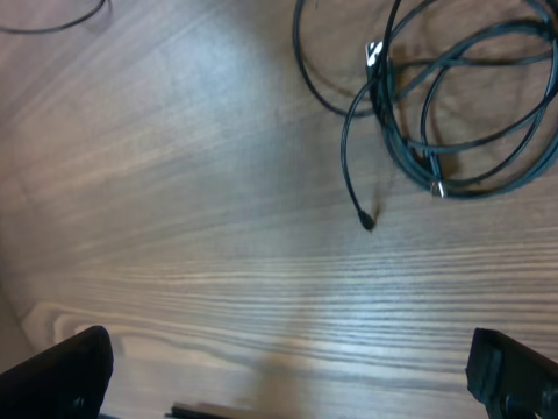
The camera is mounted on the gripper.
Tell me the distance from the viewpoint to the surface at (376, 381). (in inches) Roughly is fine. The depth of the surface at (376, 381) is 14 inches.
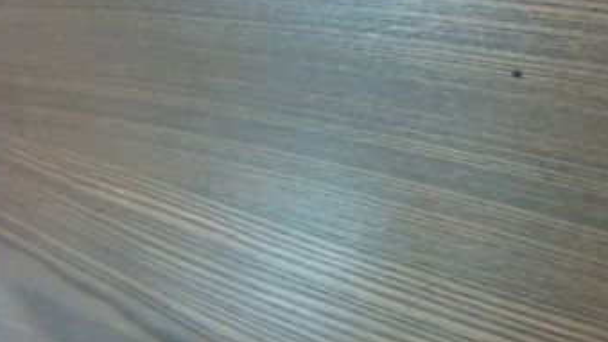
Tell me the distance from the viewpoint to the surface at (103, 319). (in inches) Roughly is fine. The depth of the surface at (103, 319) is 19 inches.
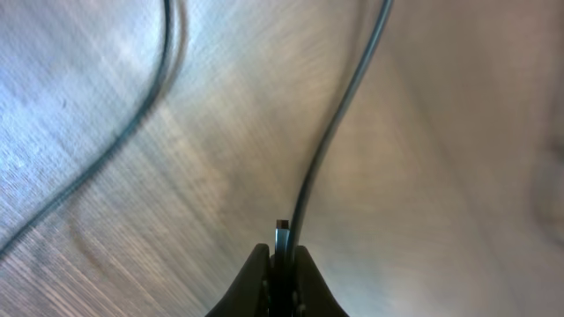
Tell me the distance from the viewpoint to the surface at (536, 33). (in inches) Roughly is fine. The depth of the surface at (536, 33) is 7 inches.
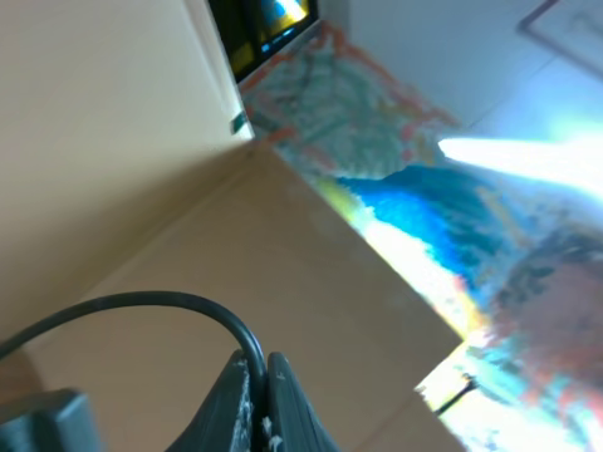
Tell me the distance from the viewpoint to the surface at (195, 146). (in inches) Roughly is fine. The depth of the surface at (195, 146) is 32 inches.
